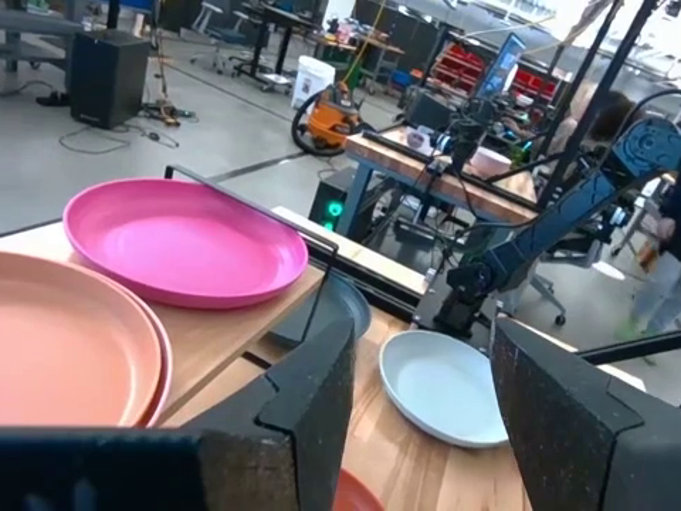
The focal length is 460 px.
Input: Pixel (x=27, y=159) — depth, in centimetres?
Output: 265.4 centimetres
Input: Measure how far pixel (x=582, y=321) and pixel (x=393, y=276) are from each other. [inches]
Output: 100.4 inches
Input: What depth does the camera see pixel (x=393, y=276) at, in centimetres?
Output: 81.4 centimetres
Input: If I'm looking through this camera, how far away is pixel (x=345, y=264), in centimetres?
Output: 79.1 centimetres
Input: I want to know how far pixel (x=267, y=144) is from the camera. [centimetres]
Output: 407.5 centimetres
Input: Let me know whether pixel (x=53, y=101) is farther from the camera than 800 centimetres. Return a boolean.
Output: False
